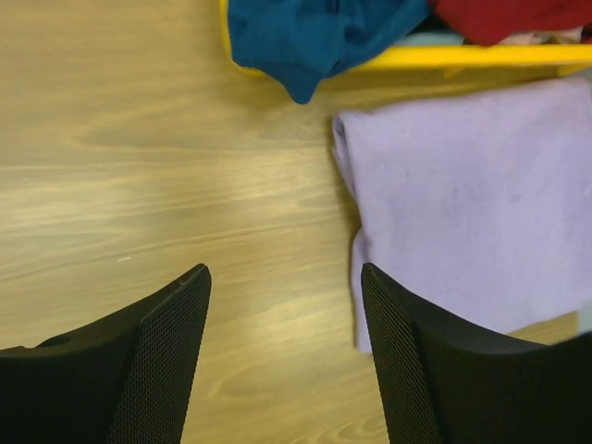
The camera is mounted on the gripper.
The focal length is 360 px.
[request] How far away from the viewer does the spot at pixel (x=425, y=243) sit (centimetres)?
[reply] 30.4
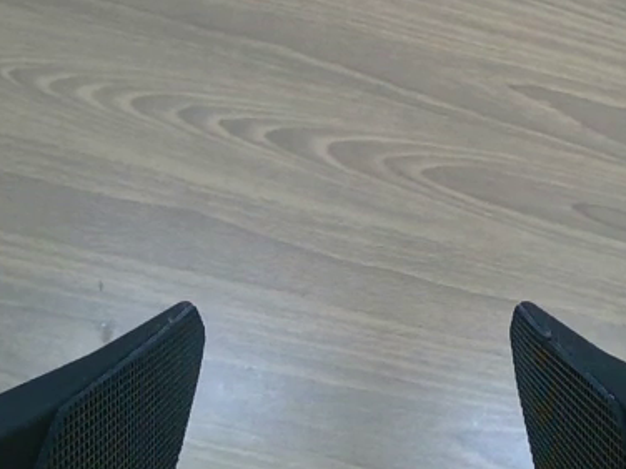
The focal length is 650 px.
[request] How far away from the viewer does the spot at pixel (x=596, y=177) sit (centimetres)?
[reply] 39.1
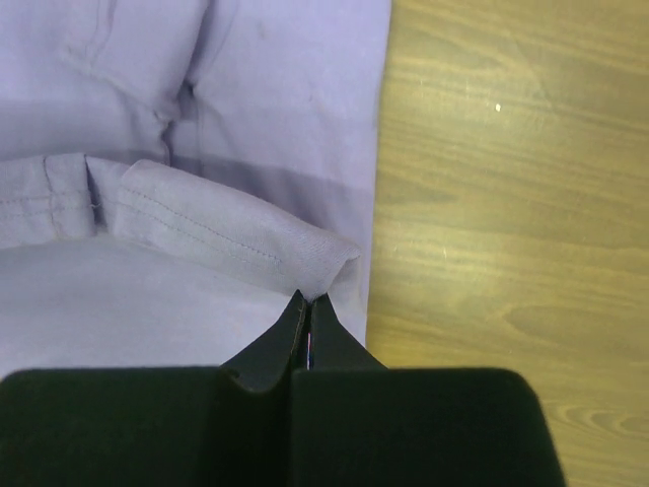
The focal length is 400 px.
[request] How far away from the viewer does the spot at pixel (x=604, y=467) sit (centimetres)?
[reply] 30.8
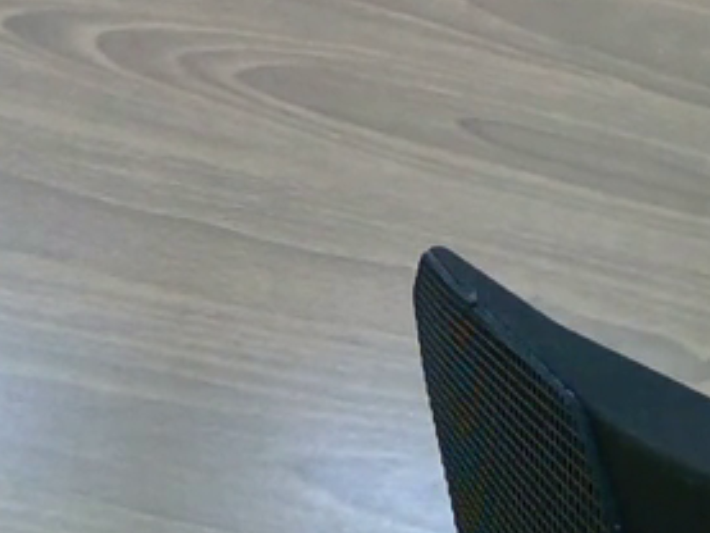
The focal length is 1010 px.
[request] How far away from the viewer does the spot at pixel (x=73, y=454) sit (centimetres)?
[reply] 33.3
